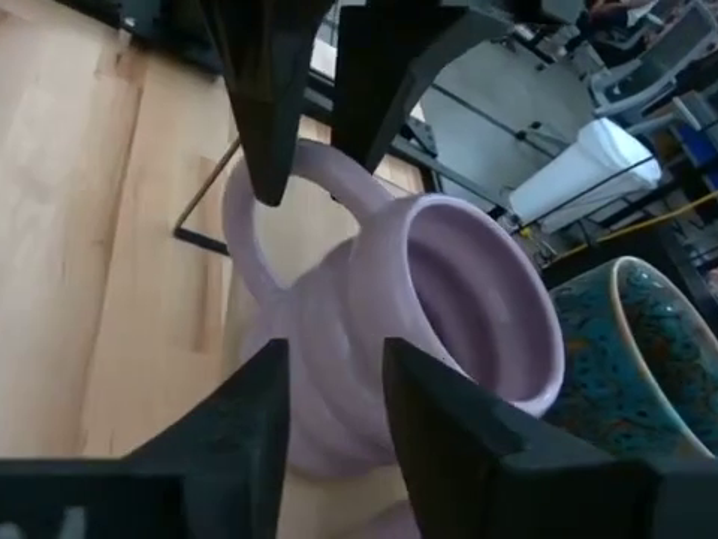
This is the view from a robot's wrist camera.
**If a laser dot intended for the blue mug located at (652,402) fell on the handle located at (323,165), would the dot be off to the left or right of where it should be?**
left

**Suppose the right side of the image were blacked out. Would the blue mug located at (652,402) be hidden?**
yes

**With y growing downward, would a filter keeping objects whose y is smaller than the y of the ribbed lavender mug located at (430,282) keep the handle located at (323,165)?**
yes

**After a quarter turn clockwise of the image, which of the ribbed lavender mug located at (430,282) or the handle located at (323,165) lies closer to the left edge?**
the ribbed lavender mug

